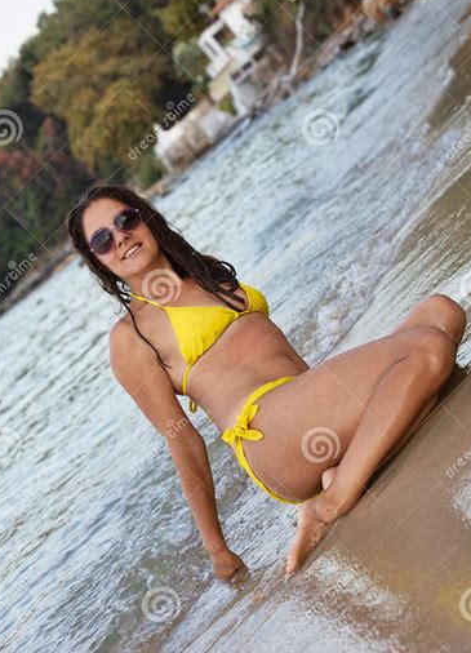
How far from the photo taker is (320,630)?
3341 mm

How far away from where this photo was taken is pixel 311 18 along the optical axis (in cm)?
4561

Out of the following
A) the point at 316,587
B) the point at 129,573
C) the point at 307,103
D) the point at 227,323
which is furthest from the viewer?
the point at 307,103

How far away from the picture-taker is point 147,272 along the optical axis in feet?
14.3

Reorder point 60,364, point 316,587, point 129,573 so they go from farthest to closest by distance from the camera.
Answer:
point 60,364 → point 129,573 → point 316,587

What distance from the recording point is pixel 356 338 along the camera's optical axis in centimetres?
645

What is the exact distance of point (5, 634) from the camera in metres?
6.69

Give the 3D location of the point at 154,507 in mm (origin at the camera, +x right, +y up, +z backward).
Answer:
(-557, -1241, -7013)

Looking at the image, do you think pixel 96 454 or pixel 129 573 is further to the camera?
pixel 96 454

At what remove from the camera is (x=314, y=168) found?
17.4m

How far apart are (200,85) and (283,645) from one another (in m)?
61.1

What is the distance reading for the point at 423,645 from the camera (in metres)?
2.75

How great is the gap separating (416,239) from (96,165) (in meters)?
69.7

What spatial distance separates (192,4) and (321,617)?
6406 cm

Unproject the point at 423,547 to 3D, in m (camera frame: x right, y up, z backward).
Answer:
(0.57, -0.67, -3.12)

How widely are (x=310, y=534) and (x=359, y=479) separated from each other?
1.24ft

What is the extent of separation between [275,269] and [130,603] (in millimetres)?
6396

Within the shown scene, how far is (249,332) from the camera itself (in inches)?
168

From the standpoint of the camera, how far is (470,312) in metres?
4.82

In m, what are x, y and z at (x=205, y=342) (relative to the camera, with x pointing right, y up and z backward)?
(-0.12, -0.07, -4.24)

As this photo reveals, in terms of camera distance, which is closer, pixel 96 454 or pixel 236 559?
pixel 236 559

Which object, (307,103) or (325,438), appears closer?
(325,438)

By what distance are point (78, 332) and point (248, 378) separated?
18.7 metres
